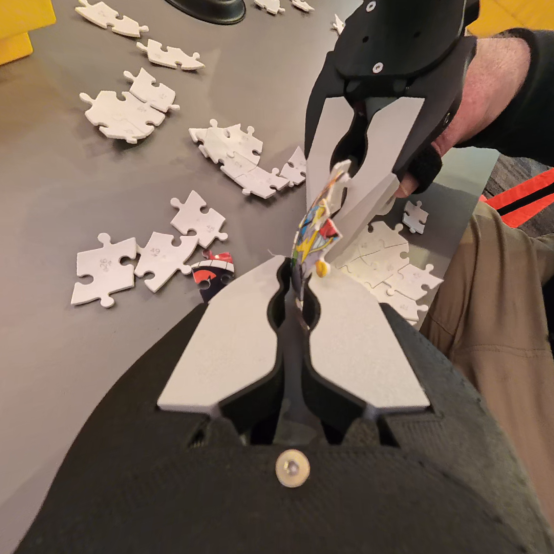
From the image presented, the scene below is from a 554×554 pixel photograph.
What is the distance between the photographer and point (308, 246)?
10.7 centimetres

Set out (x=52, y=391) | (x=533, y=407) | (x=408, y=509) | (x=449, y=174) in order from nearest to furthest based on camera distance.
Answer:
(x=408, y=509), (x=52, y=391), (x=533, y=407), (x=449, y=174)

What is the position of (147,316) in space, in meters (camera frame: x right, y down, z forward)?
(-0.067, 0.021, 0.148)

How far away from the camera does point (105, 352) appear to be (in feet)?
0.447

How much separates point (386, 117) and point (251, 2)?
0.263 meters

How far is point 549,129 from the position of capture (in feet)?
0.676

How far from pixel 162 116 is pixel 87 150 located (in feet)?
0.181

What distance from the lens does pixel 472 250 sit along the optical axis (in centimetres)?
31.9

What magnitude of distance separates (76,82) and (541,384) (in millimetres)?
441

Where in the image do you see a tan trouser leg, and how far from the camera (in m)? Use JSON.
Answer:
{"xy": [496, 341], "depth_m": 0.267}

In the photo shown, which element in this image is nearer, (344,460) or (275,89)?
(344,460)

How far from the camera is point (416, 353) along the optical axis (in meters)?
0.073

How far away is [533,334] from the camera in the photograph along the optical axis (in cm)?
25.8

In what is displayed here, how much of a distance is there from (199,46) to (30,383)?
0.901 ft

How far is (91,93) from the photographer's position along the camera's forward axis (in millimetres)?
189

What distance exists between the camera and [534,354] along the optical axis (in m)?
0.249

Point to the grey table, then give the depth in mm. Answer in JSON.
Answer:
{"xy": [39, 200], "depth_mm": 153}

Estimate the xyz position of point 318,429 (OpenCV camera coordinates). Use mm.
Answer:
(25, 86, 152)

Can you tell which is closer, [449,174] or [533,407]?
[533,407]
